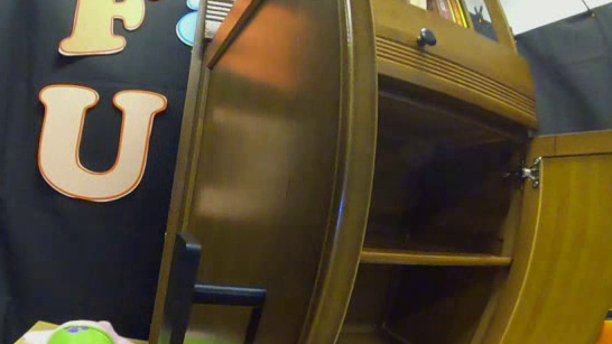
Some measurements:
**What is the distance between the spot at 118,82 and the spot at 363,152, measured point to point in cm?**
79.9 cm

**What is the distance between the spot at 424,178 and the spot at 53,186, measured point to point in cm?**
91.9 cm

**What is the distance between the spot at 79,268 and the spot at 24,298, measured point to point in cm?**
23.2 cm

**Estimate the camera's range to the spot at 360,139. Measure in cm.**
16.3 cm

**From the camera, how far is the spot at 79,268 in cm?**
74.3 cm

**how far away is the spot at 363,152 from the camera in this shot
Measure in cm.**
16.3 cm

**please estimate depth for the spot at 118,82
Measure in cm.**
76.2 cm

